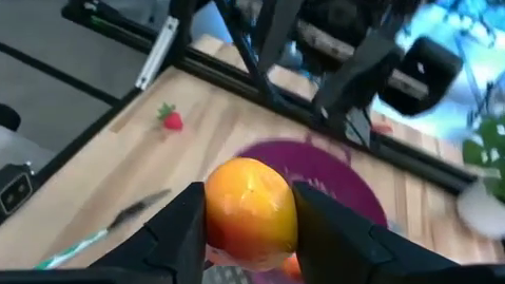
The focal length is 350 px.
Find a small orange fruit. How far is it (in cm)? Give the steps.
Location: (250, 215)
Endpoints: (249, 158), (253, 270)
Size in the image = sqrt((253 - 249)^2 + (270 - 158)^2) = 112 px
Actual size: about 3.1 cm
Depth = focal length * actual size / size in the image = 350 * 3.1 / 112 = 9.7 cm
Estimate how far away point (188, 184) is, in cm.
53.6
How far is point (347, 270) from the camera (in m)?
0.07
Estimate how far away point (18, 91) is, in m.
1.72
